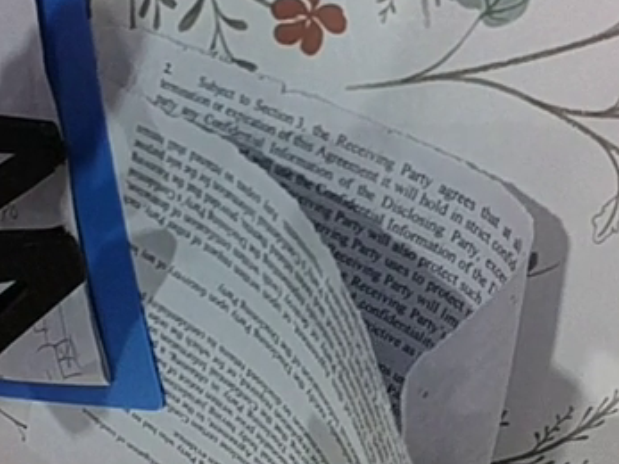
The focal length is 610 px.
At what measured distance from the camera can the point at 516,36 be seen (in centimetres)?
12.2

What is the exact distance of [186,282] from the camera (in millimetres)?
169

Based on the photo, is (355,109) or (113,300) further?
(113,300)

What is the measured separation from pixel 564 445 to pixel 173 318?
0.369 ft

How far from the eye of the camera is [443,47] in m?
0.129

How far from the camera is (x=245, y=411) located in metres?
0.168

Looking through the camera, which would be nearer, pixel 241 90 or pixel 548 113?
pixel 548 113

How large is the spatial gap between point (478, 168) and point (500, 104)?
0.049 ft

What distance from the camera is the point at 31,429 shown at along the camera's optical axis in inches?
8.54

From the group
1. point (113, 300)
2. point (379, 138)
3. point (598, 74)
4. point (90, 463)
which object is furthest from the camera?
point (90, 463)

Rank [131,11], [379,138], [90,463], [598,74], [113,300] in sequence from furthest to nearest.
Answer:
1. [90,463]
2. [113,300]
3. [131,11]
4. [379,138]
5. [598,74]

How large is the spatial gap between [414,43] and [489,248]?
49 mm

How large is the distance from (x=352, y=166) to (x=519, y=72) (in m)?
0.045

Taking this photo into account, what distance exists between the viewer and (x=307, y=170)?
148 mm

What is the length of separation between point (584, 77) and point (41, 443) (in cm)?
22.4

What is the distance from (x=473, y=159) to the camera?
13.1 cm

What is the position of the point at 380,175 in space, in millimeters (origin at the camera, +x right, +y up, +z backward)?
(17, 13, -141)

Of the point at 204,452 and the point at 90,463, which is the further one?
the point at 90,463

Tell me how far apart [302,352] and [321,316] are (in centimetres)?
1.3

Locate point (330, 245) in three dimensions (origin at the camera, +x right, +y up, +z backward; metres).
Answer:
(0.005, -0.003, -0.148)

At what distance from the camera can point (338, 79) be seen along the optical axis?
0.461ft

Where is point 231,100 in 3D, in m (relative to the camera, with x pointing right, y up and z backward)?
(-0.020, 0.034, -0.153)

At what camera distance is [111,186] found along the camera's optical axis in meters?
0.174
